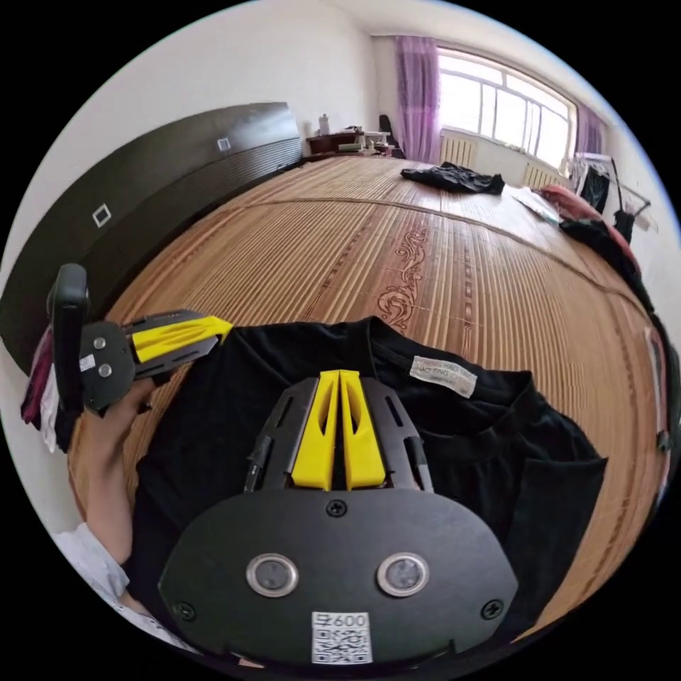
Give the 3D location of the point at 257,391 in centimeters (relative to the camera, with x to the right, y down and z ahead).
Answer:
(-15.5, 8.0, 34.2)

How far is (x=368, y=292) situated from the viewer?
0.434 m

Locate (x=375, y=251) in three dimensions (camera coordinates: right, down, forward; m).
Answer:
(0.093, -0.264, 0.507)

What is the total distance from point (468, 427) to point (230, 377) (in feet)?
1.435

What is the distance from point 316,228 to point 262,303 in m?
0.349

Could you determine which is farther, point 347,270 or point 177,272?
point 177,272

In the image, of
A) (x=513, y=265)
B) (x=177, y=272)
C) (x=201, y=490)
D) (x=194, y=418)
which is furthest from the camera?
(x=177, y=272)

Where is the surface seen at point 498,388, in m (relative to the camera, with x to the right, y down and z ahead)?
(0.268, 0.069, 0.276)

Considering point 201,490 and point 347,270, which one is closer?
point 201,490

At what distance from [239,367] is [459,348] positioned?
0.428 metres

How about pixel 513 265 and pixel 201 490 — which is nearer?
pixel 201 490

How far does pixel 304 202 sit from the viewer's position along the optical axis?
76.8cm

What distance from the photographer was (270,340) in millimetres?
390

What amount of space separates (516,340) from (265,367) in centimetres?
51.3

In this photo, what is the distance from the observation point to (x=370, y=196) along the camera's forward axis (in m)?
0.726

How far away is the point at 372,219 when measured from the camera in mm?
602

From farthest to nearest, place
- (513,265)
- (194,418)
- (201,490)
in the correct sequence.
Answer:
(513,265)
(194,418)
(201,490)

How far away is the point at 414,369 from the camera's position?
318 millimetres

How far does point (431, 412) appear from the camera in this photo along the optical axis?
28.2cm

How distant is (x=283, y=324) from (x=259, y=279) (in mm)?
218

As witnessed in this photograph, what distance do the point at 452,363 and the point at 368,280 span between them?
0.872ft

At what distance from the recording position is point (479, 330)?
0.348m

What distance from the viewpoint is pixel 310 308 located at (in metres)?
0.434
